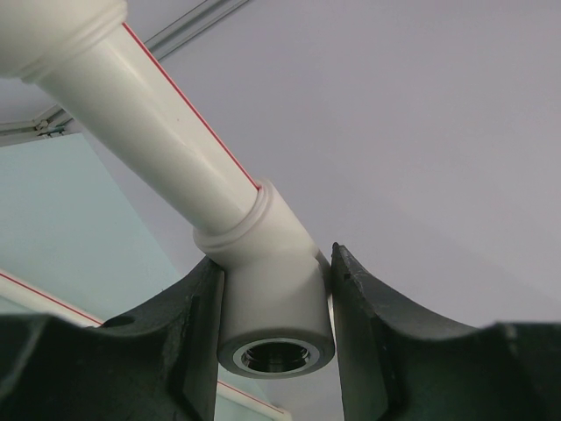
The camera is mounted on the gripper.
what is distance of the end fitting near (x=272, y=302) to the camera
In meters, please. 0.114 meters
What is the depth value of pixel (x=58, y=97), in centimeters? 8.7 centimeters
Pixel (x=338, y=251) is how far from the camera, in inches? 5.5 inches
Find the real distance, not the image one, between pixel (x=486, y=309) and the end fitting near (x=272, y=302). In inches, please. 27.7 inches
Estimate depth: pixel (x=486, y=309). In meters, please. 0.668 meters
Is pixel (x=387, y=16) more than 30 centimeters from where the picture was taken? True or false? true
